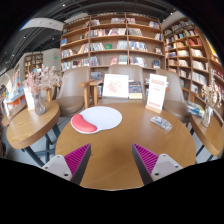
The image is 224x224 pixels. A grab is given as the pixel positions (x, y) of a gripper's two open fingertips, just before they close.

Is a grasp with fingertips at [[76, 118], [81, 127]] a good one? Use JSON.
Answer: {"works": false, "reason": "too_narrow"}

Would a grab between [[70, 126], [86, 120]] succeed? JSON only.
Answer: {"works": true}

